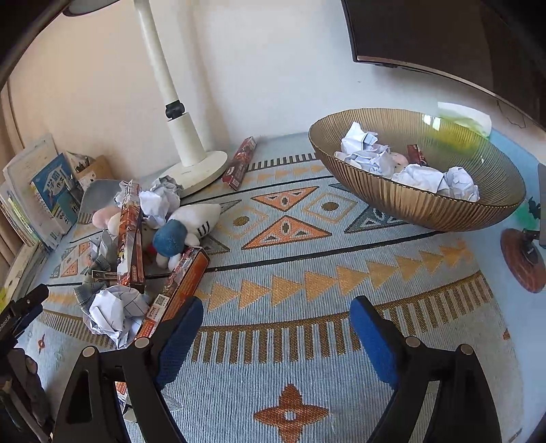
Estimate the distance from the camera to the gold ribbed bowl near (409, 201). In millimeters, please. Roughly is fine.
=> 118 millimetres
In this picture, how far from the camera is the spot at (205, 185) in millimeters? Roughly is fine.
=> 302 millimetres
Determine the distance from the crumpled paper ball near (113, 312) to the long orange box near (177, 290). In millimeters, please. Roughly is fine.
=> 60 millimetres
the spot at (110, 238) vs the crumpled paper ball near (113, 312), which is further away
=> the spot at (110, 238)
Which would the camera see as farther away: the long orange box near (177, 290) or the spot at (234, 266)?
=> the spot at (234, 266)
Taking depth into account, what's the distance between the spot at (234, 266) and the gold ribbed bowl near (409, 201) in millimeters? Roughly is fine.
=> 153 millimetres
